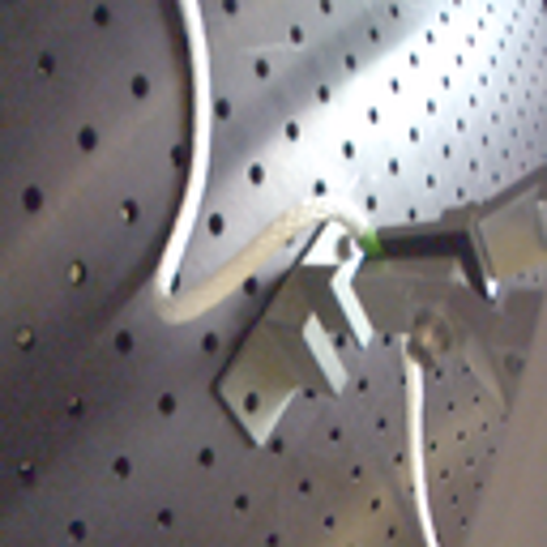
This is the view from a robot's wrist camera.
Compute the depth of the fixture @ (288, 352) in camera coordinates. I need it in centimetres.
17.8
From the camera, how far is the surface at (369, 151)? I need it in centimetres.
22.0
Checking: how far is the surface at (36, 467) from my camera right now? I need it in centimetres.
13.2
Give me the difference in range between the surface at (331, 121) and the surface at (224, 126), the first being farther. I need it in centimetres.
3.2
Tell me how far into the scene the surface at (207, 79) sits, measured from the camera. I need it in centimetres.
15.9
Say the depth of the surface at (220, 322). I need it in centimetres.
17.3
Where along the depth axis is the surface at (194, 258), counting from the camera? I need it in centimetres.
16.6
